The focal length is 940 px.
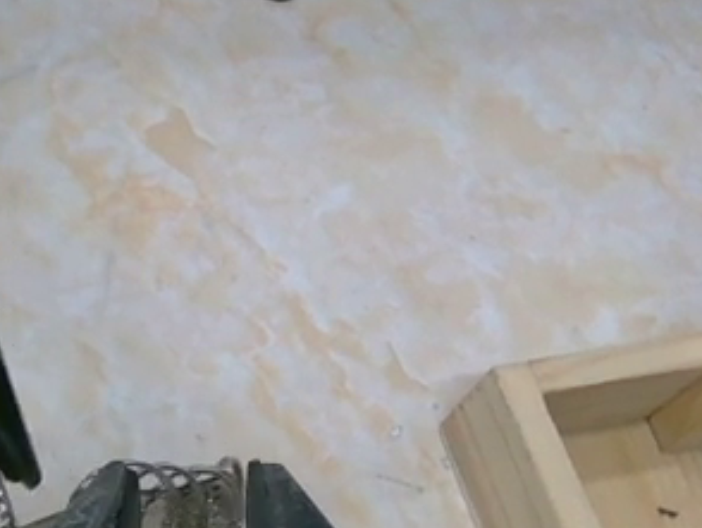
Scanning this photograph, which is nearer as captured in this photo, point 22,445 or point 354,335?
point 22,445

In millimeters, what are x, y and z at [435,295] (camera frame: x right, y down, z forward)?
(36, 14, 426)

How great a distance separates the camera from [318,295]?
0.405 m

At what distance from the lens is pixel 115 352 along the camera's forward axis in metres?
0.358

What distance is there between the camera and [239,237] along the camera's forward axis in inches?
16.15

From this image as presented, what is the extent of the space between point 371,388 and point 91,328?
0.380ft

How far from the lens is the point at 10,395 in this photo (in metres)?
0.130

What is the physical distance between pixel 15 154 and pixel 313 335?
0.499 ft

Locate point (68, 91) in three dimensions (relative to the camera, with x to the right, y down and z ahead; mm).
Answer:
(-131, -80, 429)

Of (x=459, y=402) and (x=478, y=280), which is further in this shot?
(x=478, y=280)

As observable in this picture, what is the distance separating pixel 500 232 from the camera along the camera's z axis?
459 mm

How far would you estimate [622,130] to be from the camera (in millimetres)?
532

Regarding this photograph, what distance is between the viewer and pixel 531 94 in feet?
1.729

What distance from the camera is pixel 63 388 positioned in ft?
1.121

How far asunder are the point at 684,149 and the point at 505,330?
7.14 inches

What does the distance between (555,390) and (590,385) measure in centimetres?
1.6

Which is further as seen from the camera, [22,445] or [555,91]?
[555,91]

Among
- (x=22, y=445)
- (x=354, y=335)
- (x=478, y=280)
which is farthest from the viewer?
(x=478, y=280)

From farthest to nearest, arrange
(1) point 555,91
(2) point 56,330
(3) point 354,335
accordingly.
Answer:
(1) point 555,91
(3) point 354,335
(2) point 56,330

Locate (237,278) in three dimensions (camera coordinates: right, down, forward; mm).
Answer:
(-49, 6, 397)

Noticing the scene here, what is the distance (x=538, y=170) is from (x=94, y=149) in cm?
22.2

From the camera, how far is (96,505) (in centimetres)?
11.5

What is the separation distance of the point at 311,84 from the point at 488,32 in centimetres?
12.3
